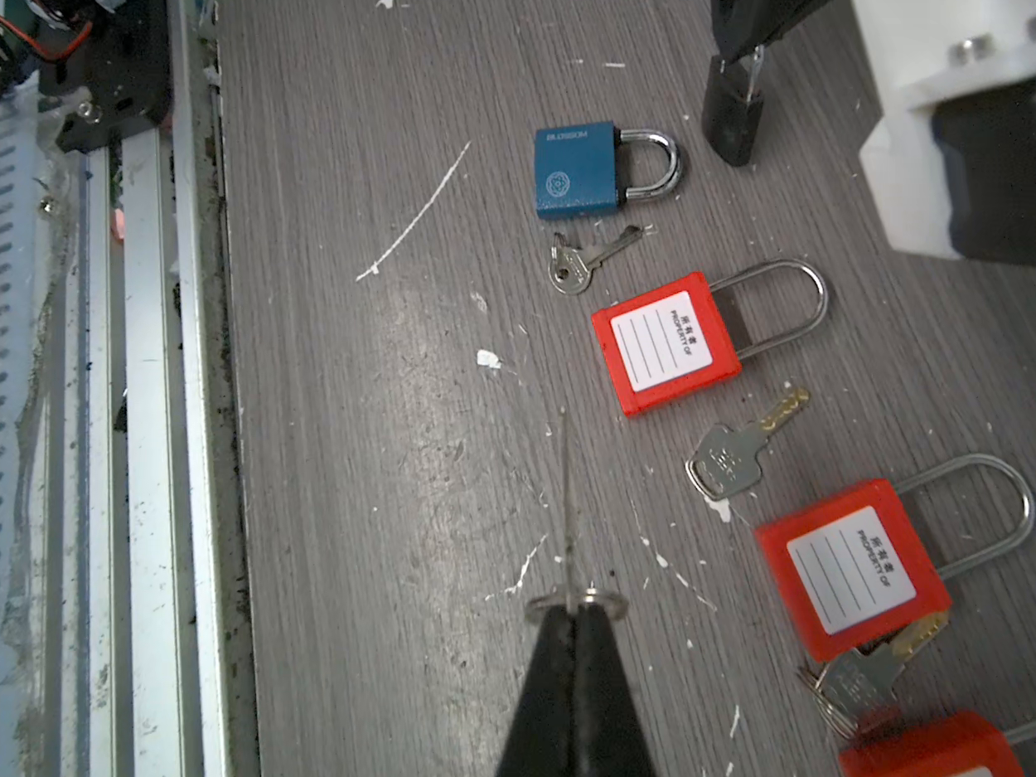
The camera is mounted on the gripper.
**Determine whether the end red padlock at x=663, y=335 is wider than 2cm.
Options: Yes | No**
Yes

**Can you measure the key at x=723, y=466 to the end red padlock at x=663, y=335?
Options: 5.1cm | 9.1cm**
5.1cm

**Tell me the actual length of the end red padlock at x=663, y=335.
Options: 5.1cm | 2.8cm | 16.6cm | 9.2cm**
9.2cm

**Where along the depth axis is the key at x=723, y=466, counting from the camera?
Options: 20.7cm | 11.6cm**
20.7cm

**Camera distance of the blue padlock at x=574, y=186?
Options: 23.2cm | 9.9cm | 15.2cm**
23.2cm

